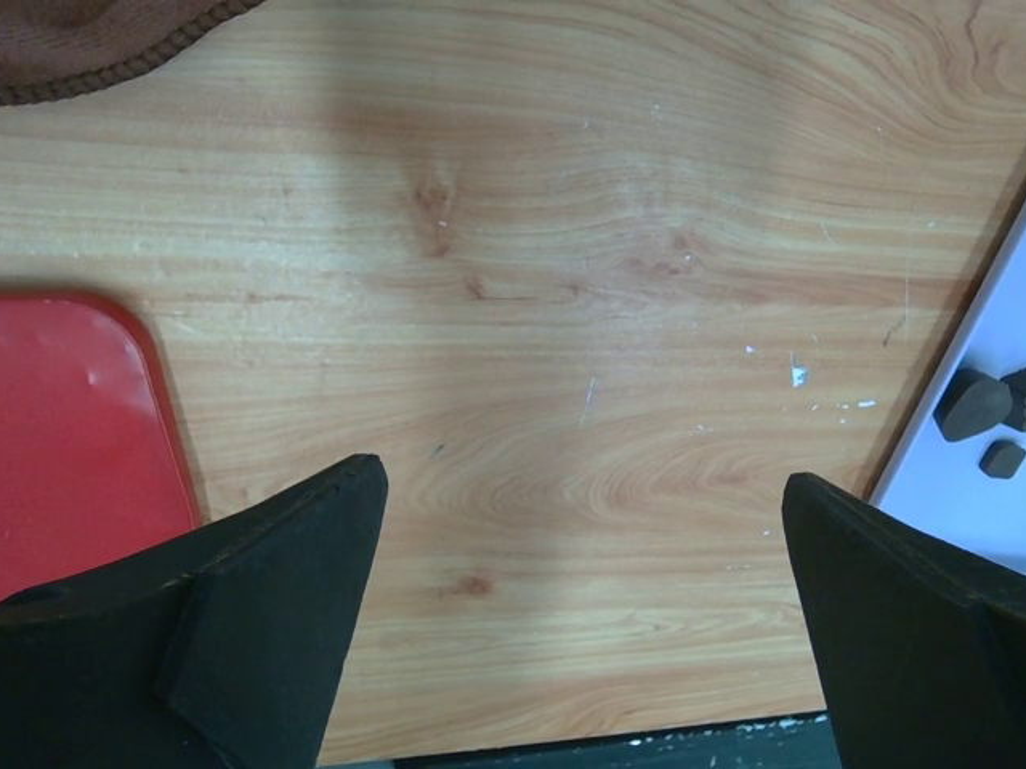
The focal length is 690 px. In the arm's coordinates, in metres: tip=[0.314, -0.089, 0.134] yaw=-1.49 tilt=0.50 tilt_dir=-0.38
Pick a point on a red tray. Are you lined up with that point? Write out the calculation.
Red tray: pixel (40, 476)
Going straight down, the gripper lands at: (508, 306)
Error right in the image ≈ -0.172 m
Error up in the image ≈ -0.054 m
Image right, in the arm's axes = (cos(yaw), sin(yaw)) = (cos(-1.49), sin(-1.49)) = (0.081, -0.997)
Image up, in the arm's axes = (-sin(yaw), cos(yaw)) = (0.997, 0.081)
Move = error right × image right + error up × image up = -0.172 × (0.081, -0.997) + (-0.054) × (0.997, 0.081) = (-0.068, 0.167) m
Goal = tip + move = (0.314, -0.089) + (-0.068, 0.167) = (0.246, 0.078) m
Distance to move = √((-0.068)² + 0.167²) = 0.180 m
Lined up (within 0.02 m)? 0.180 ≥ 0.02, so no
